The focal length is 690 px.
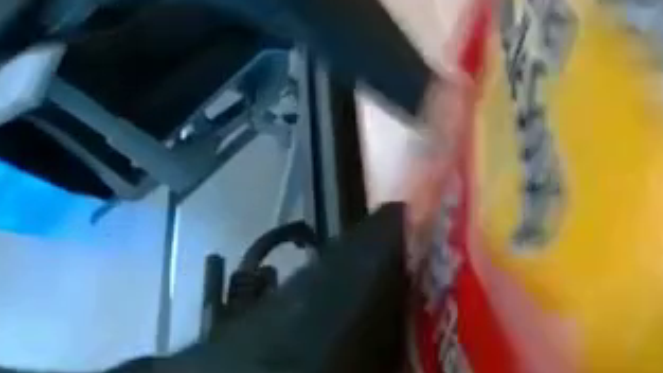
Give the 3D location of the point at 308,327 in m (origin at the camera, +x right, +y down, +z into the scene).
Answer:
(-0.002, 0.013, 0.068)

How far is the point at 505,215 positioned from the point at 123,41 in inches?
45.41

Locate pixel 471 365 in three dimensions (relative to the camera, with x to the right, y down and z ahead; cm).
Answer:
(1.4, 1.8, 6.9)

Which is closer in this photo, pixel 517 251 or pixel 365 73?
pixel 517 251

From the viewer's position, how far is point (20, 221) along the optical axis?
321.2 cm

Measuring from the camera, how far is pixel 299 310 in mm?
72

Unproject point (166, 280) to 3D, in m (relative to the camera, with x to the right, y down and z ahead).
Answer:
(-0.470, 0.270, 2.189)

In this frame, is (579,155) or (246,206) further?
(246,206)

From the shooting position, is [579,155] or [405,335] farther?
[405,335]

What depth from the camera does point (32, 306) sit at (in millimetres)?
3033

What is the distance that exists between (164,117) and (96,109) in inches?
5.14

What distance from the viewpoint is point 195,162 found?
1.348 metres

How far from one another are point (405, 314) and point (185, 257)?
210.3 centimetres

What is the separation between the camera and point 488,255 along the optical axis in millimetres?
67

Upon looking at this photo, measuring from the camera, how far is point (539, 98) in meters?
0.061

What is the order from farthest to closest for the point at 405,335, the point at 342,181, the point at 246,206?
the point at 246,206, the point at 342,181, the point at 405,335

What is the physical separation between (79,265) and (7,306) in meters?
0.686

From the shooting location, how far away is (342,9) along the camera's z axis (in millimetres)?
142

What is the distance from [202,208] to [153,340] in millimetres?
389

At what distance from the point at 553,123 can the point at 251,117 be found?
1330mm

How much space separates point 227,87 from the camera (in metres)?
1.229

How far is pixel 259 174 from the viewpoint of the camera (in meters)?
1.955

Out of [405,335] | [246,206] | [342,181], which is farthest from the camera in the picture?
[246,206]
